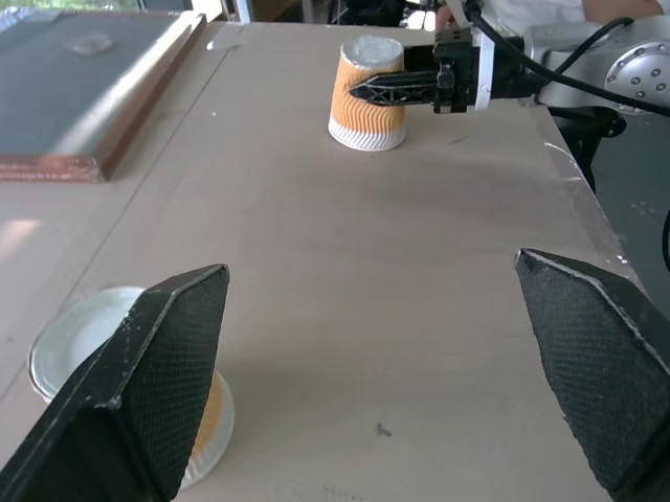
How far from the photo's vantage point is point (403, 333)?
0.871ft

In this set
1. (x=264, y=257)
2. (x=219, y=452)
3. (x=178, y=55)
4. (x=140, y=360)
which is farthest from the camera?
(x=178, y=55)

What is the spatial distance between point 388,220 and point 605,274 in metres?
0.265

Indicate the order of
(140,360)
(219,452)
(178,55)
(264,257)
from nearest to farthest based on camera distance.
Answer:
1. (140,360)
2. (219,452)
3. (264,257)
4. (178,55)

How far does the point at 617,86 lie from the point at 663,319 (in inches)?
11.76

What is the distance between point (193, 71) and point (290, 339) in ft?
1.391

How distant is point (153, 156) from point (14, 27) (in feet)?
1.342

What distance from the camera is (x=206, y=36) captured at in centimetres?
60.8

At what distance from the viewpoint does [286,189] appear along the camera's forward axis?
36.6cm

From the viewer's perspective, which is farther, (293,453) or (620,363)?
(293,453)

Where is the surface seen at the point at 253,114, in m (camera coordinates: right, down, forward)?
(-0.090, -0.154, 0.455)

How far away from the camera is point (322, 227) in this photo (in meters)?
0.333

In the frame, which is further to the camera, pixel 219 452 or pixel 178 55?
pixel 178 55

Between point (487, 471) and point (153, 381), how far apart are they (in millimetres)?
202

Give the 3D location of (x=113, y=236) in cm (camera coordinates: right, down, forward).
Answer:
(-17.6, -1.3, 32.5)

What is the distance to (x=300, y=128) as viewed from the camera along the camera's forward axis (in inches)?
17.12

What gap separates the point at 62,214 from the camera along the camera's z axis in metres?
0.341

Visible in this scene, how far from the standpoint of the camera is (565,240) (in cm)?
32.7

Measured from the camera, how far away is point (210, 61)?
551mm

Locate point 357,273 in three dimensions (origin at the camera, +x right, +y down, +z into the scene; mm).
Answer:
(16, 14, 299)

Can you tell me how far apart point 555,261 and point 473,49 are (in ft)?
0.896

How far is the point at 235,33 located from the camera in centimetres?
61.8

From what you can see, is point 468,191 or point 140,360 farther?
point 468,191
